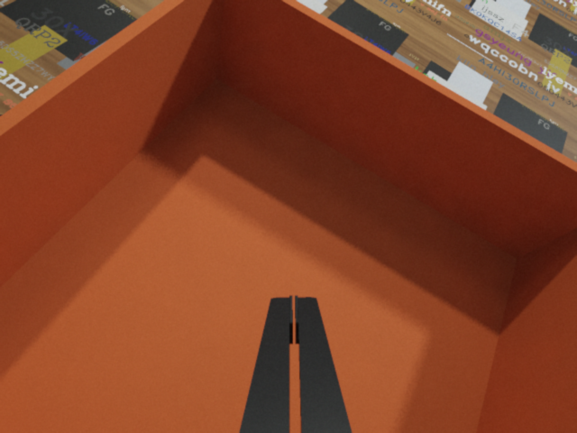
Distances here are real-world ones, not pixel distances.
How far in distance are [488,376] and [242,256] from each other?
0.160 meters

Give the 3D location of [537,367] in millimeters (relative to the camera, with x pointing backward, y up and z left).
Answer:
(-204, -77, -126)

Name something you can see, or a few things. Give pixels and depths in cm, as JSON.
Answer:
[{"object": "bin", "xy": [261, 204], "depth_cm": 25.4}]

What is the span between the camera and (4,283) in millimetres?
199

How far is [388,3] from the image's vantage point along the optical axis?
1.304 feet

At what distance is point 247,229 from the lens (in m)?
0.244

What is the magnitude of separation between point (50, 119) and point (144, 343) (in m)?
0.112

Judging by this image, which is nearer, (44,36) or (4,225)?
(4,225)

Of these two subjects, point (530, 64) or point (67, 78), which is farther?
point (530, 64)

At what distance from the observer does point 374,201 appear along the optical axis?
0.905ft

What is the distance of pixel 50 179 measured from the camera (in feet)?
0.611

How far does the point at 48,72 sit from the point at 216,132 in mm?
117

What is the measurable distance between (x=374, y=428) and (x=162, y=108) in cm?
21.7

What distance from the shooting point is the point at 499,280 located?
269mm

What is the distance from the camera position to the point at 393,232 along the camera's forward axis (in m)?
0.268

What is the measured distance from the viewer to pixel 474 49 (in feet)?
1.296

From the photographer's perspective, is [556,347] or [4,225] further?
[556,347]

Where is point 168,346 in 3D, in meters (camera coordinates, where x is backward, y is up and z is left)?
(-0.203, -0.066, 0.061)
